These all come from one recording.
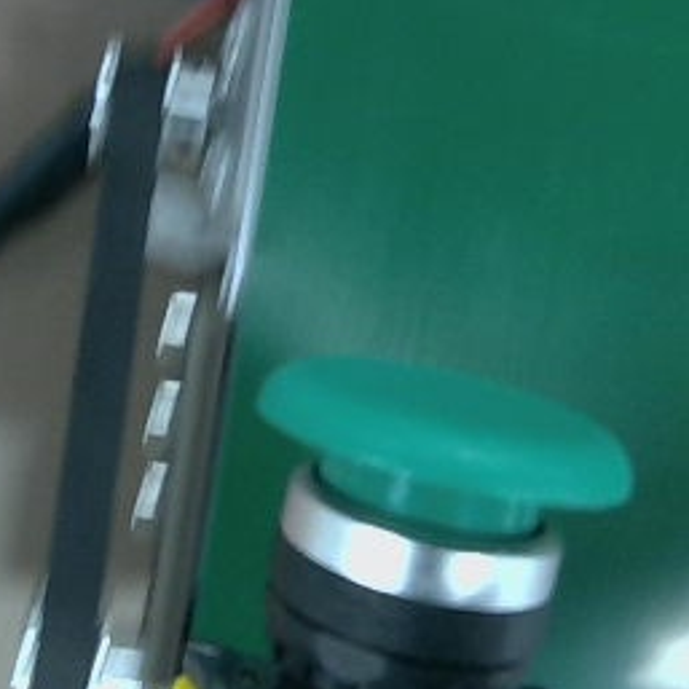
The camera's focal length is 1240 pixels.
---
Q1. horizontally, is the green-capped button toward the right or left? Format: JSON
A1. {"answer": "right"}

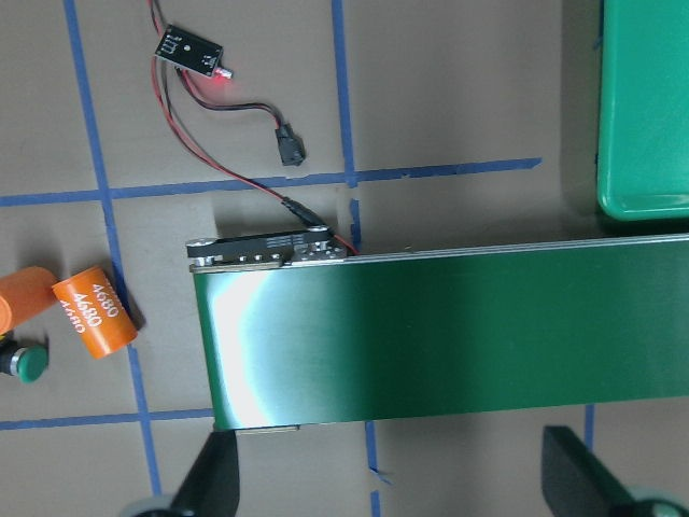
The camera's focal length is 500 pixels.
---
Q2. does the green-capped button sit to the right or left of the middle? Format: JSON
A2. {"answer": "left"}

